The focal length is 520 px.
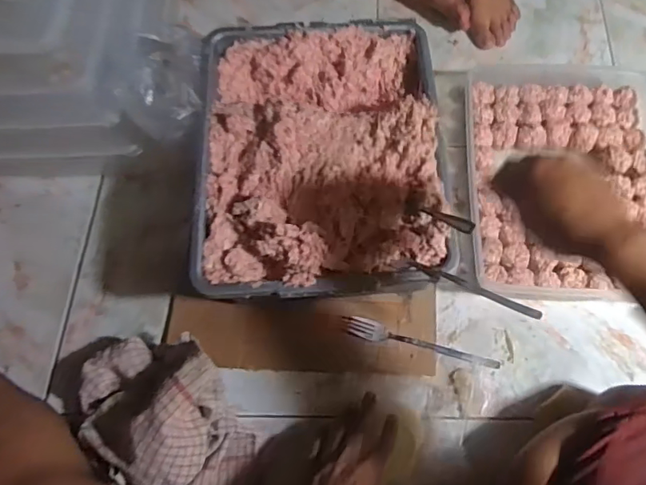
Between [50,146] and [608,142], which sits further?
[50,146]

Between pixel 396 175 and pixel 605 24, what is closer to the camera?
pixel 396 175

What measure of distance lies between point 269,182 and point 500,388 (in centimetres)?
38.5

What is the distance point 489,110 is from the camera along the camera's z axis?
752 mm

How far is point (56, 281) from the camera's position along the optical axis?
2.386 feet

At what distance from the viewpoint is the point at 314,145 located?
647 mm

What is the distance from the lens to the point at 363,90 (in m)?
0.72

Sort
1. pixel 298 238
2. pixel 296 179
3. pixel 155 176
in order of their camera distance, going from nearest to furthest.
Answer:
pixel 298 238 < pixel 296 179 < pixel 155 176

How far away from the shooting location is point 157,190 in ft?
2.61

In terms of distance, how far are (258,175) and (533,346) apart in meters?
0.41

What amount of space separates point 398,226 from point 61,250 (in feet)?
1.51

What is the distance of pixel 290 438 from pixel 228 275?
20.6 cm

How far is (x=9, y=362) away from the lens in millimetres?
671

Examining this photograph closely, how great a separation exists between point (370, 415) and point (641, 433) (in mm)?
288

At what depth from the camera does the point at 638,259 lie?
34.2 centimetres

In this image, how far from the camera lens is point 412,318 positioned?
670mm

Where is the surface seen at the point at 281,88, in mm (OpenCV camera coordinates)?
(-54, -213, 728)

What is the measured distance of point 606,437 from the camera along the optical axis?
48.5 cm

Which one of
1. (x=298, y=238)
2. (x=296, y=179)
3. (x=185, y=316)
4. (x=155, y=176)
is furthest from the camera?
(x=155, y=176)

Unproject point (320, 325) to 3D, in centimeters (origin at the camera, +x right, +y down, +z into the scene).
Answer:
(-0.1, 13.3, 83.9)

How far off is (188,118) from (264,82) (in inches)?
5.40

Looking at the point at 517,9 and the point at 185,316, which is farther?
the point at 517,9

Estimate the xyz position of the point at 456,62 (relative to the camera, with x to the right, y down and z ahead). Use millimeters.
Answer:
(223, -298, 834)
